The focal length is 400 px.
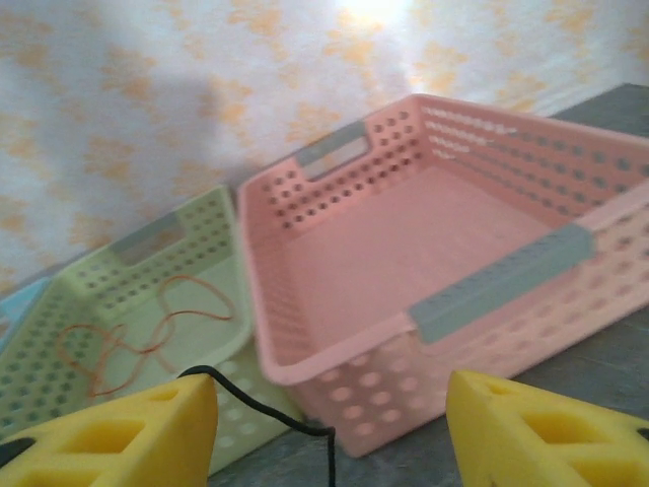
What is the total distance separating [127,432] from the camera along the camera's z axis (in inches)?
2.81

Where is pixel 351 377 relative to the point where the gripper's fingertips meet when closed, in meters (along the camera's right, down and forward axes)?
(0.010, 0.025, 0.079)

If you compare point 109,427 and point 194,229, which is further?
point 194,229

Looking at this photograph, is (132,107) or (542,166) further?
(132,107)

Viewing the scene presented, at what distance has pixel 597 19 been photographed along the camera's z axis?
1.299ft

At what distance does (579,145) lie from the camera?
22.4 cm

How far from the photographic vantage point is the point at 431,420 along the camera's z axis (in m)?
0.208

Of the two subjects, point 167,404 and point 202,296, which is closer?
point 167,404

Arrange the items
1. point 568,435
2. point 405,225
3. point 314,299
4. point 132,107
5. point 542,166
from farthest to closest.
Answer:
point 132,107 → point 405,225 → point 314,299 → point 542,166 → point 568,435

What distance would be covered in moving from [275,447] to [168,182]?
0.315 meters

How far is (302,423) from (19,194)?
411 millimetres

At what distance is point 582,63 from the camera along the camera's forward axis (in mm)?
415

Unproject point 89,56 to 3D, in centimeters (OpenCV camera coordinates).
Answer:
(-22.8, -17.6, 37.5)

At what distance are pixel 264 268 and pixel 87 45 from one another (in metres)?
0.289

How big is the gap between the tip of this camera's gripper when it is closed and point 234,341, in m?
0.112

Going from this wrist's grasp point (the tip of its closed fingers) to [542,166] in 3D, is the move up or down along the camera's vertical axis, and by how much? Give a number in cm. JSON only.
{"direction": "up", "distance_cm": 8.4}

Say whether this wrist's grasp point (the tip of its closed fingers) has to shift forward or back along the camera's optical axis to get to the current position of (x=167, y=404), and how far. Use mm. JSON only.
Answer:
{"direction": "back", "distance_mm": 18}

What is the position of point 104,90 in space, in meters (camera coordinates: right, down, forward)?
(-0.222, -0.148, 0.390)

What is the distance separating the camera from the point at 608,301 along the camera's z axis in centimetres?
19.6

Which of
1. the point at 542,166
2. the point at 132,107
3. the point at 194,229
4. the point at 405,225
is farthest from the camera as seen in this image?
the point at 194,229

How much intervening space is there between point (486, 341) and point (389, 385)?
4.9 centimetres

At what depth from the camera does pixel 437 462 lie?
0.624 ft

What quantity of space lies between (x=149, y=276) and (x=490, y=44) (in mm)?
443

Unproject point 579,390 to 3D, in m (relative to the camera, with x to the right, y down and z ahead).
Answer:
(0.121, 0.072, 0.190)

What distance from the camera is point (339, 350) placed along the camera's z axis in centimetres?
15.8

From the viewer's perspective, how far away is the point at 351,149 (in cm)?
42.5

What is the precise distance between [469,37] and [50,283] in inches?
19.50
